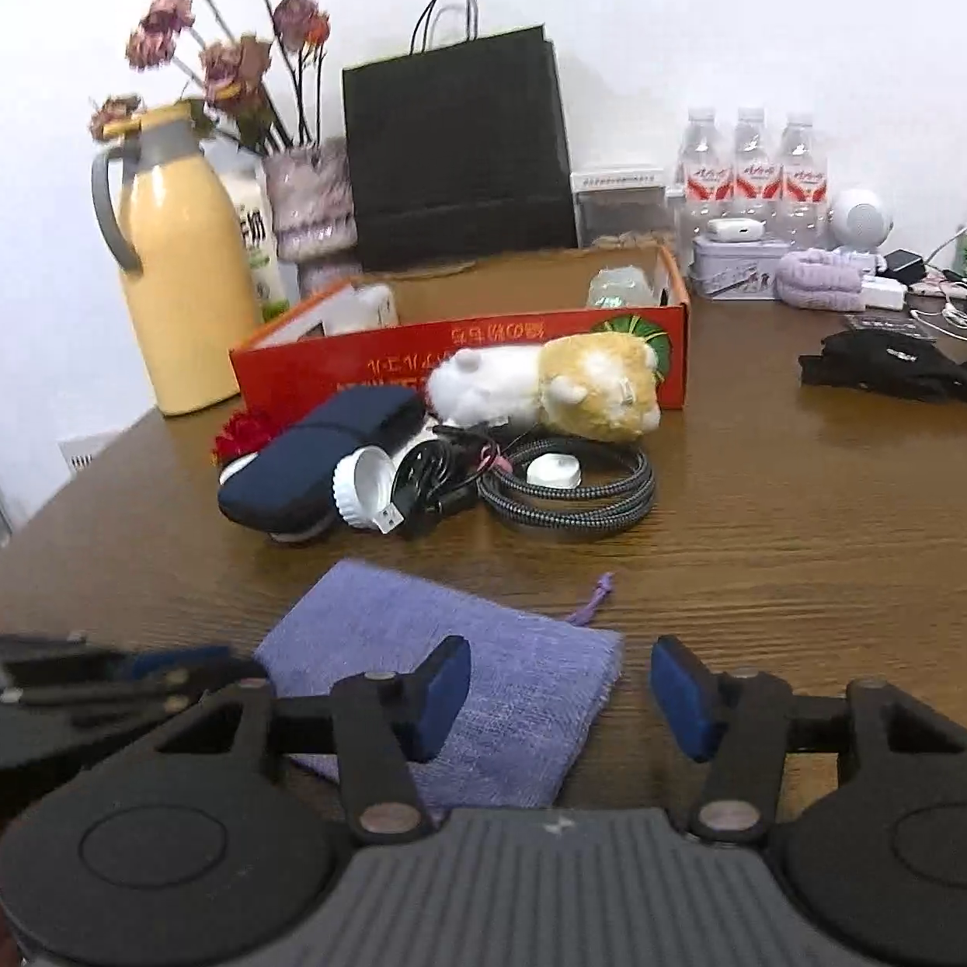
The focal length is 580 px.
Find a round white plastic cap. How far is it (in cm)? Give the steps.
Position in the image: (553, 469)
Endpoints: (526, 470), (580, 470)
Apparent size = 580 - 526 = 54 px
Actual size: about 2.7 cm
Depth = focal length * actual size / apparent size = 580 * 2.7 / 54 = 29.0 cm
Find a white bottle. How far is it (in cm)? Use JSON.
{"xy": [756, 171], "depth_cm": 57.5}
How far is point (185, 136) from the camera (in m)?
0.379
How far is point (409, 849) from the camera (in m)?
0.050
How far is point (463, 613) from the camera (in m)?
0.222
